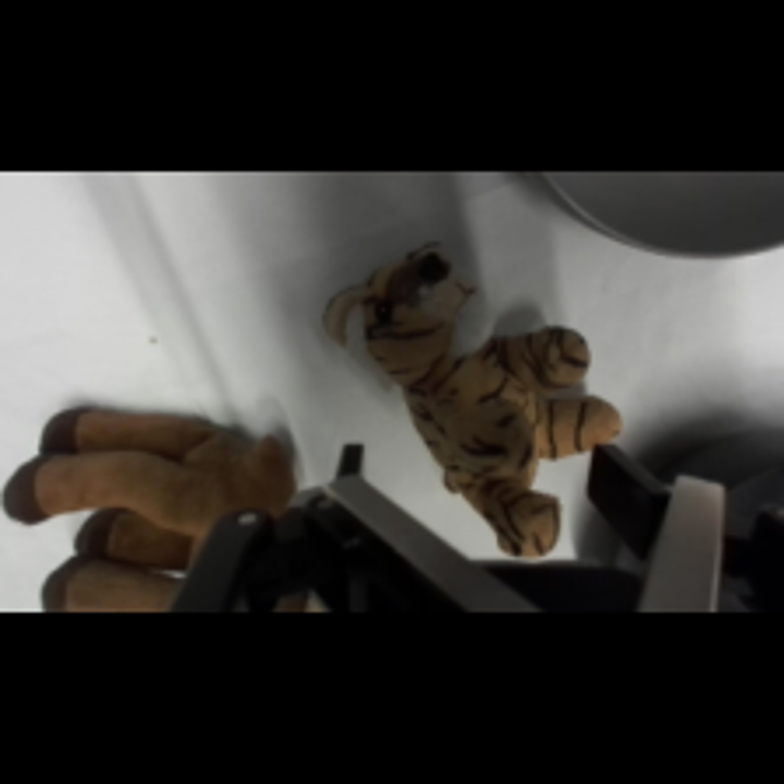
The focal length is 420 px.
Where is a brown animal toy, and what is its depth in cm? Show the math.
Pixel: (488, 418)
Endpoints: (424, 439), (565, 329)
Span in the image = √((565 − 424)² + (439 − 329)²) = 179 px
Real span ≈ 7.7 cm
Depth = focal length × real span / span in the image = 420 × 7.7 / 179 = 18.1 cm
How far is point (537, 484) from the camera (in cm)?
25.5
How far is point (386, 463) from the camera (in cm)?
24.6
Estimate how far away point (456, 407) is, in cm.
17.7
